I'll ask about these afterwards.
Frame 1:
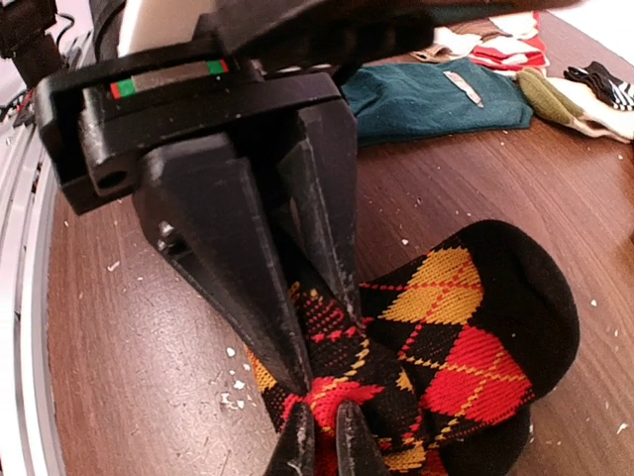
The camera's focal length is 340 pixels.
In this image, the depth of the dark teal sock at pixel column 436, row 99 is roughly 215 mm.
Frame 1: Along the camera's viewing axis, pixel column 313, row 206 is 90 mm out.
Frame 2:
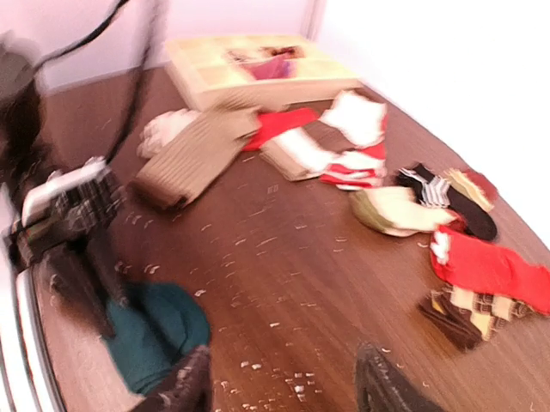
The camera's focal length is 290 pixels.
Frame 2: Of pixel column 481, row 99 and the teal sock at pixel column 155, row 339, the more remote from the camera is pixel column 481, row 99.
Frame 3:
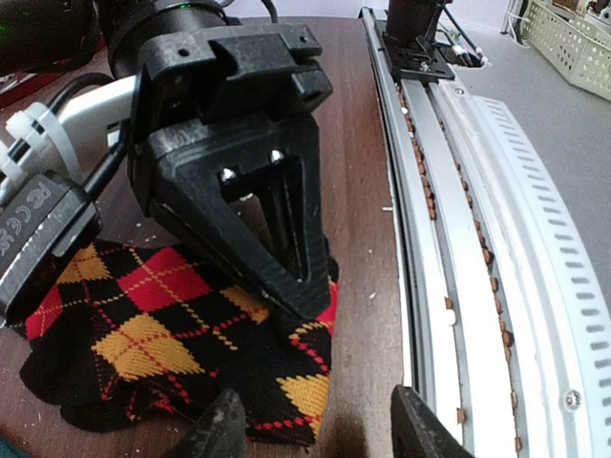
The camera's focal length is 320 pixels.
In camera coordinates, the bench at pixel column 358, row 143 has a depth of 223 mm.
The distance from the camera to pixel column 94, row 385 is 108 mm.
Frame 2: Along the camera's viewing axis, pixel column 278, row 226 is 318 mm out.
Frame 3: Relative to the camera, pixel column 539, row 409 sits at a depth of 113 mm.
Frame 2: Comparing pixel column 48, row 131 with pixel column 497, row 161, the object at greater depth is pixel column 497, row 161.
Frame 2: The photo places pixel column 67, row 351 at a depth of 184 mm.
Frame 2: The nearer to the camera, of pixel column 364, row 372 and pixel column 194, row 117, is pixel column 364, row 372.
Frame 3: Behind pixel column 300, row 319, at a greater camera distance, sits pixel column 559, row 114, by 152 mm.
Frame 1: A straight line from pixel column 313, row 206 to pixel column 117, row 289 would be 128 mm long.
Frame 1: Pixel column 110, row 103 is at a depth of 60 mm.
